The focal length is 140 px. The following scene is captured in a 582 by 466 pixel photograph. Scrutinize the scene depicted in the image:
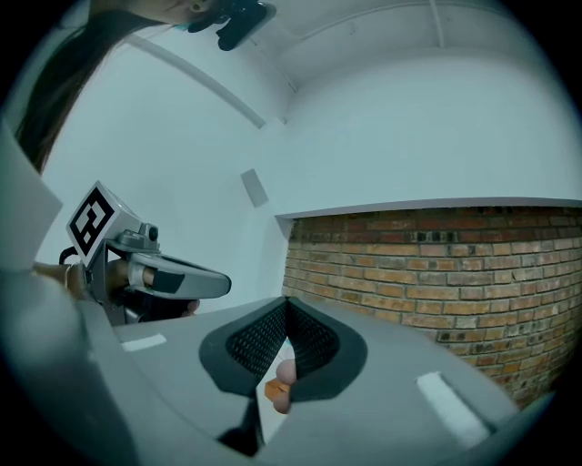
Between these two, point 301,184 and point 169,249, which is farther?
point 301,184

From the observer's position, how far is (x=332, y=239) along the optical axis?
0.726m

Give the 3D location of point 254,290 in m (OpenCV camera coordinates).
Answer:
(-0.196, 0.339, 0.701)

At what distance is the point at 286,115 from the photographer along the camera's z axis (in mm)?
1140

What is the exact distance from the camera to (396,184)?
1.483 ft

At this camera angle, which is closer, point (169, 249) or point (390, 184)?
point (390, 184)

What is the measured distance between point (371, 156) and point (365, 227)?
1.137ft

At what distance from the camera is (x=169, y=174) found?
523mm

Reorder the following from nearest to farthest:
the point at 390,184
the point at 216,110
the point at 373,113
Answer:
the point at 390,184 → the point at 373,113 → the point at 216,110

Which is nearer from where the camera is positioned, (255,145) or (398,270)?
(398,270)

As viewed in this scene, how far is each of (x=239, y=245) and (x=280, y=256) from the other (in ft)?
0.864

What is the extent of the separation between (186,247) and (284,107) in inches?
58.07

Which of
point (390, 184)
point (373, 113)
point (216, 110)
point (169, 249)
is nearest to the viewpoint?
point (390, 184)

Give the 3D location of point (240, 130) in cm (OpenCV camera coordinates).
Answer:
(-35.2, -70.4, 82.2)

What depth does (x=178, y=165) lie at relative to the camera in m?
0.554

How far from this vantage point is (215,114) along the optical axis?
26.82 inches

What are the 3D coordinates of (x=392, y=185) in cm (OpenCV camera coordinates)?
(41.5, -17.8, 46.3)

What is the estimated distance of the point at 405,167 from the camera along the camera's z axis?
0.440 meters

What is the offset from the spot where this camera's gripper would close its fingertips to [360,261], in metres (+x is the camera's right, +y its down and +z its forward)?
(0.346, 0.103, 0.498)

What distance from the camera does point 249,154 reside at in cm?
87.4

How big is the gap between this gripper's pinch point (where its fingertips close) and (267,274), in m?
0.712

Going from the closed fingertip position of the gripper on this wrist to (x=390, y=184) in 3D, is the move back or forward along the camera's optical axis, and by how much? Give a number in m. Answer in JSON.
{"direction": "forward", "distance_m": 0.363}

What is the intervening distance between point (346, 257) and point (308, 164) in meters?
0.576

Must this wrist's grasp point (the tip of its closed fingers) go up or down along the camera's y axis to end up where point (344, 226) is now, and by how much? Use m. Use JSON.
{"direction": "up", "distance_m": 0.069}

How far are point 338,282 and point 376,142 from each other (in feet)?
2.382

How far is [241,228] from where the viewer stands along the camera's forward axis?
813 millimetres

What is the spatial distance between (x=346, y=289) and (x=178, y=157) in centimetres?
108.9
